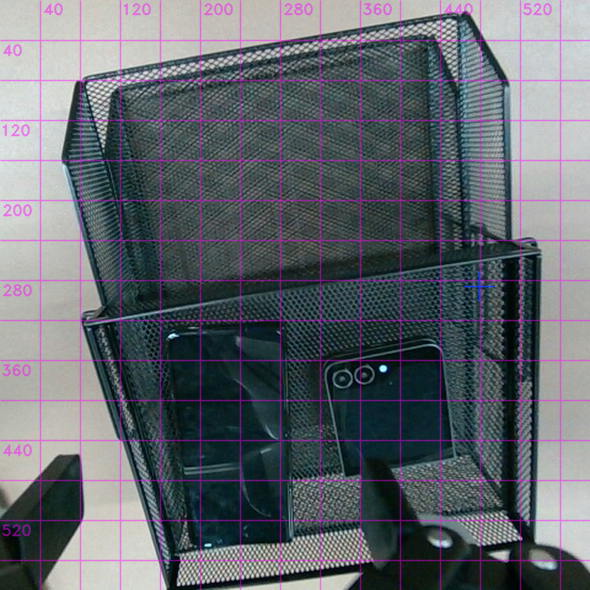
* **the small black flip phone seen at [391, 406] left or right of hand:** right
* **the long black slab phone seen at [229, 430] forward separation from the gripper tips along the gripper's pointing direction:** 5 inches
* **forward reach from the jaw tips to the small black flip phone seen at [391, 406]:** 5 inches
